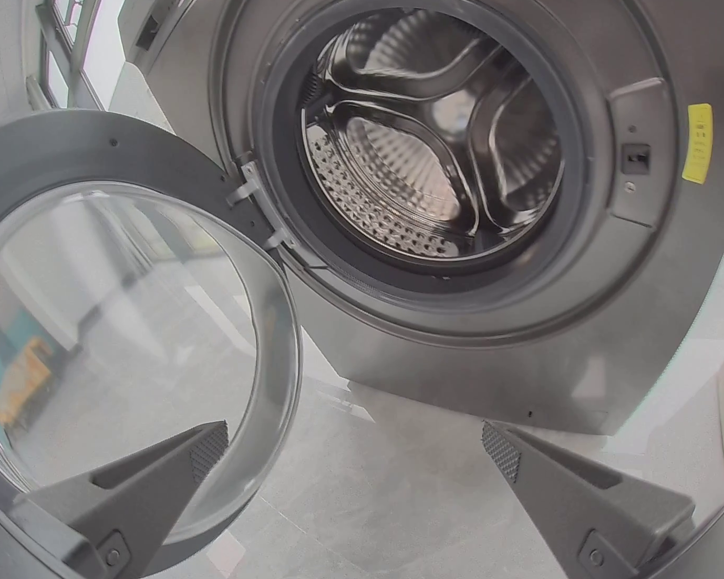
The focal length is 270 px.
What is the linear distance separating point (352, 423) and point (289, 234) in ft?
1.419

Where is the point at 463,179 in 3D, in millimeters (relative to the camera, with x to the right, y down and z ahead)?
(189, -203, 472)

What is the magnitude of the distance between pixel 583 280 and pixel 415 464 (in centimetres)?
42.5

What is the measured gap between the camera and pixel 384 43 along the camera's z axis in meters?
0.369

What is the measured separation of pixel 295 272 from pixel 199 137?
0.766 feet

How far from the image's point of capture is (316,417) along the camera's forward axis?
605 millimetres

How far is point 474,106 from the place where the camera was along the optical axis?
0.370 meters

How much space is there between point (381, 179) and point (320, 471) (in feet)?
2.025

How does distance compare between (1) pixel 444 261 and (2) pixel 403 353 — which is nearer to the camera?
(1) pixel 444 261

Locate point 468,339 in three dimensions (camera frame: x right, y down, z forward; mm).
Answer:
(135, 64, 334)

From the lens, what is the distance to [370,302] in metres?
0.375

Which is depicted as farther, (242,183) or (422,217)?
(422,217)

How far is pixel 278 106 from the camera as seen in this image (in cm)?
22.9

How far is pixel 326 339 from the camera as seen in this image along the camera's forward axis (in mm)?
525

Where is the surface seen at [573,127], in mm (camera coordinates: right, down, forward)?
(143, -107, 139)

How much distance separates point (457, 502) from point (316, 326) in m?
0.400

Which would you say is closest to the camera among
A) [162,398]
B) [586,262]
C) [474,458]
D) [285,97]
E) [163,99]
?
[586,262]

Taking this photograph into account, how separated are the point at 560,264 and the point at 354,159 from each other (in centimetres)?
43.7

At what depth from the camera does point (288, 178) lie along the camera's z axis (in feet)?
0.990

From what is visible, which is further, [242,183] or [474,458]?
[474,458]

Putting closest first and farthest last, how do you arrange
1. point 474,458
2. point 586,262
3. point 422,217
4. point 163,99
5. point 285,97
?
point 586,262 → point 285,97 → point 163,99 → point 474,458 → point 422,217

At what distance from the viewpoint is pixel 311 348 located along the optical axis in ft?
2.611

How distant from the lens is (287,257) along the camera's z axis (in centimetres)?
39.2
